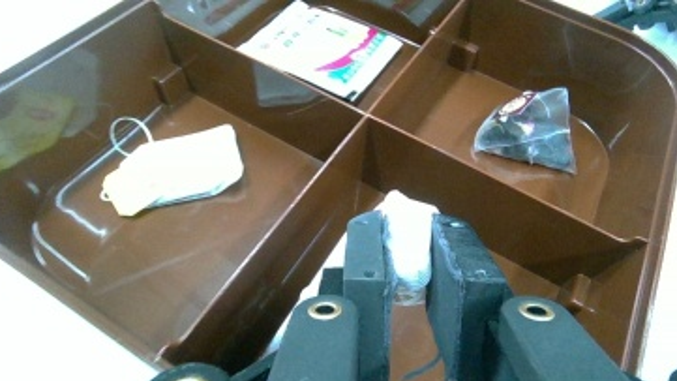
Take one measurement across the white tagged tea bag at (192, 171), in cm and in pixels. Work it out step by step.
Actual span ≈ 6.1 cm
Edges: (119, 166), (240, 175)
Span in pixels = √((240 − 119)² + (175 − 166)²) = 121 px
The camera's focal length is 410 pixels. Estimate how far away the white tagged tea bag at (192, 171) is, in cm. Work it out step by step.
Depth = focal length × actual span ÷ span in pixels = 410 × 6.1 ÷ 121 = 20.7 cm
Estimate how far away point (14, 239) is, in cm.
17.7
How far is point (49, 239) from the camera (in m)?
0.189
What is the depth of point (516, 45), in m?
0.247
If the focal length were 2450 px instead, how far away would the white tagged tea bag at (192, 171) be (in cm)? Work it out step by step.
Depth = focal length × actual span ÷ span in pixels = 2450 × 6.1 ÷ 121 = 123.5 cm
